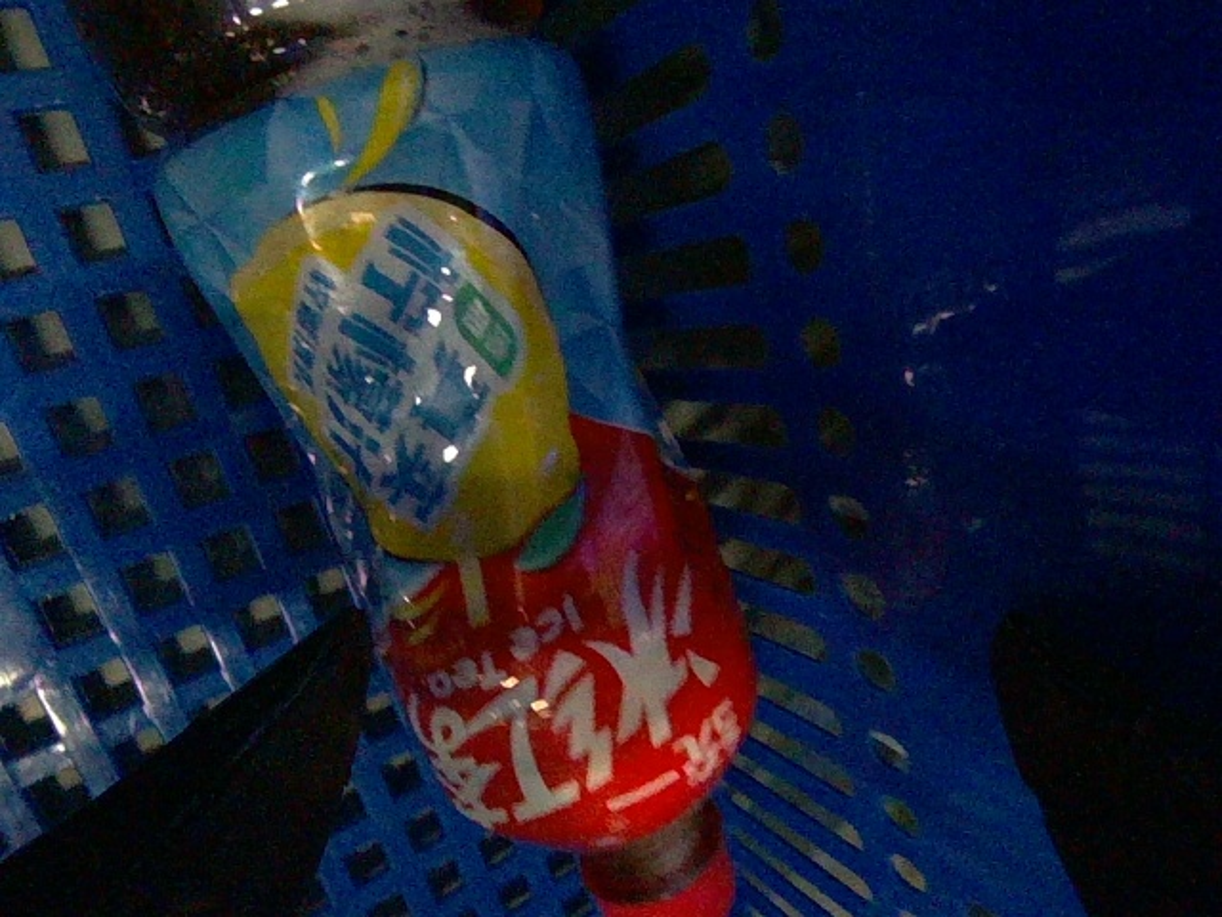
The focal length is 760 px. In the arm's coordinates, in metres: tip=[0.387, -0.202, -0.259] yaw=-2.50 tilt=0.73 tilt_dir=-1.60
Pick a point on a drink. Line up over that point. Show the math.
Drink: at (552, 633)
Spot straight below the gripper: (624, 622)
Gap right in the image ~ -0.010 m
Gap up in the image ~ -0.001 m
Image right, in the arm's axes = (cos(yaw), sin(yaw)) = (cos(-2.50), sin(-2.50)) = (-0.801, -0.598)
Image up, in the arm's axes = (-sin(yaw), cos(yaw)) = (0.598, -0.801)
Move = gap right * image right + gap up * image up = -0.010 * (-0.801, -0.598) + (-0.001) * (0.598, -0.801) = (0.007, 0.007) m
New position = tip + move = (0.387, -0.202) + (0.007, 0.007) = (0.394, -0.195) m
Length of the move = sqrt(0.007**2 + 0.007**2) = 0.010 m
Lined up before the move (within 0.02 m)? 0.010 < 0.02, so yes
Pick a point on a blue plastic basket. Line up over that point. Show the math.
Blue plastic basket: at (117, 383)
Spot straight below the gripper: (624, 622)
Gap right in the image ~ -0.067 m
Gap up in the image ~ 0.035 m
Image right, in the arm's axes = (cos(yaw), sin(yaw)) = (cos(-2.50), sin(-2.50)) = (-0.801, -0.598)
Image up, in the arm's axes = (-sin(yaw), cos(yaw)) = (0.598, -0.801)
Move = gap right * image right + gap up * image up = -0.067 * (-0.801, -0.598) + 0.035 * (0.598, -0.801) = (0.075, 0.012) m
New position = tip + move = (0.387, -0.202) + (0.075, 0.012) = (0.462, -0.190) m
Length of the move = sqrt(0.075**2 + 0.012**2) = 0.076 m
Lined up before the move (within 0.02 m)? 0.076 >= 0.02, so no
